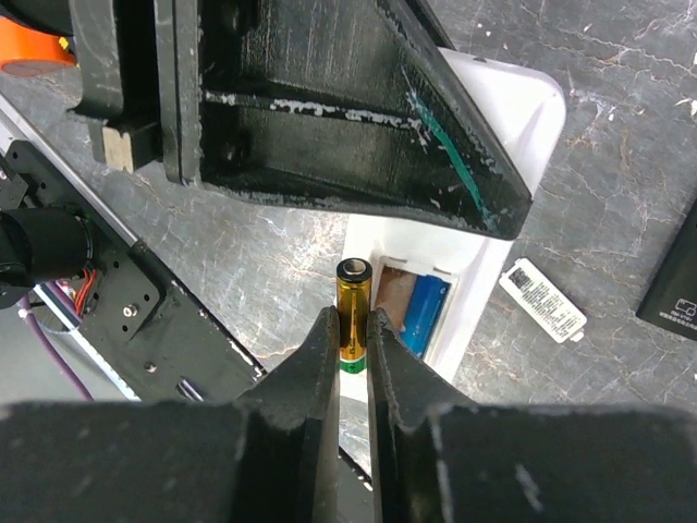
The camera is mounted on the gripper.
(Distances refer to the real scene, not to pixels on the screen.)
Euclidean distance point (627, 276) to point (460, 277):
201 millimeters.
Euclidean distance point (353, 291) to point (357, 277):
4 millimeters.
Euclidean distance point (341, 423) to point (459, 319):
248 millimeters.
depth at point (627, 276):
284 millimeters.
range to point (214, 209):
375 millimeters.
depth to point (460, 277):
138 millimeters.
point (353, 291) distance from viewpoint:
129 millimeters.
